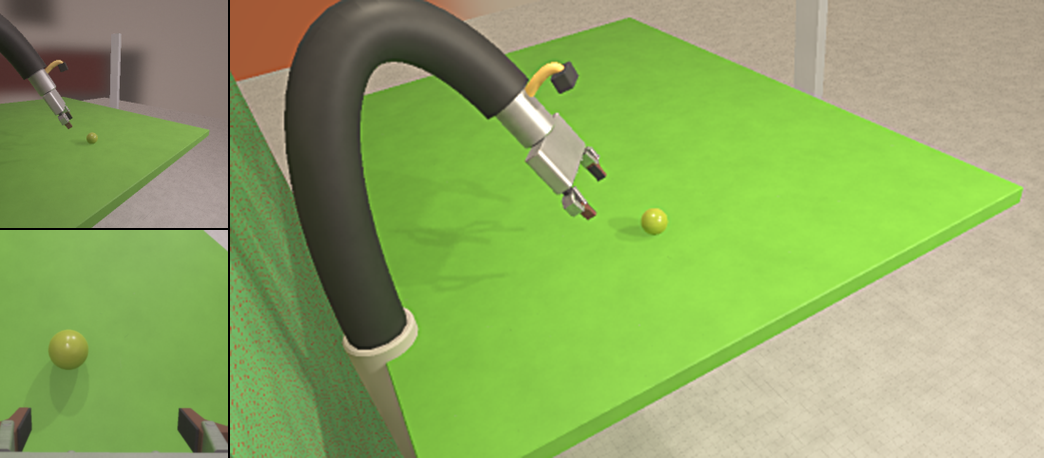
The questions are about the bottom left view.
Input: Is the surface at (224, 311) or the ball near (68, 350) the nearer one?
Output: the ball near (68, 350)
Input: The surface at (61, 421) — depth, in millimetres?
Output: 230 mm
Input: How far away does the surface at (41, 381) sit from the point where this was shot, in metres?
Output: 0.242 m
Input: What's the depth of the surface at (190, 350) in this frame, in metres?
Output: 0.272 m
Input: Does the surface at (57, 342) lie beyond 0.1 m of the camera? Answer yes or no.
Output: yes
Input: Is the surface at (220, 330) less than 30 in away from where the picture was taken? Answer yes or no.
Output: yes
